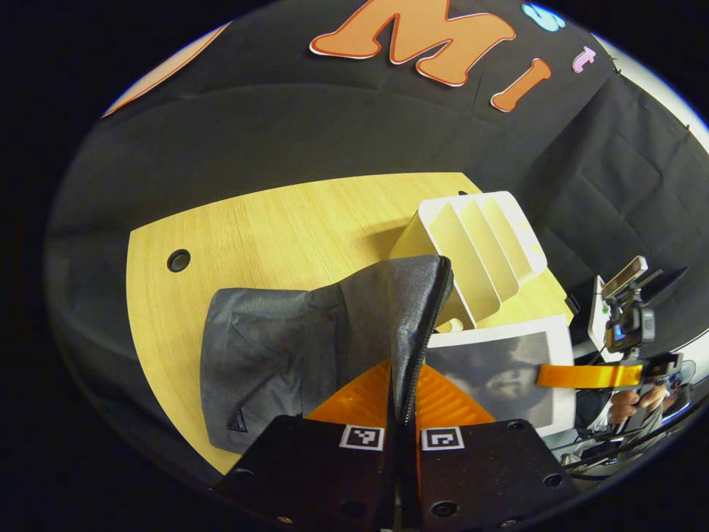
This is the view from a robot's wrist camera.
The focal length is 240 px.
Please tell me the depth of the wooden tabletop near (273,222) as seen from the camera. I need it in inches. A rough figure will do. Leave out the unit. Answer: 20
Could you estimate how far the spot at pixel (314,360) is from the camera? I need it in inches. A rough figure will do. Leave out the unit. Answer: 13
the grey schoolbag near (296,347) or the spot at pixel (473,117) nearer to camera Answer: grey schoolbag near (296,347)
